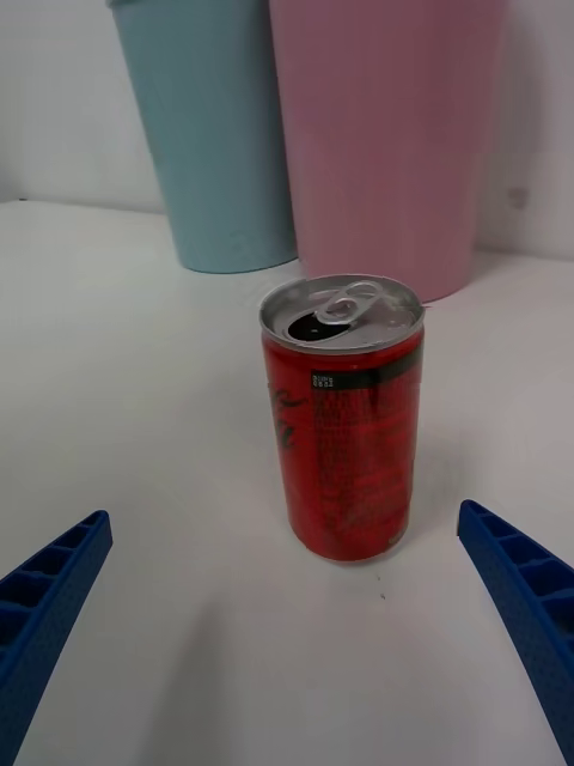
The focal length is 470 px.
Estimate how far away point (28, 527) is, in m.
0.223
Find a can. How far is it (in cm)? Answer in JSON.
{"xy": [343, 376], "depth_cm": 13.4}
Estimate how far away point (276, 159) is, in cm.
40.2
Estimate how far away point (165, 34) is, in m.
0.343
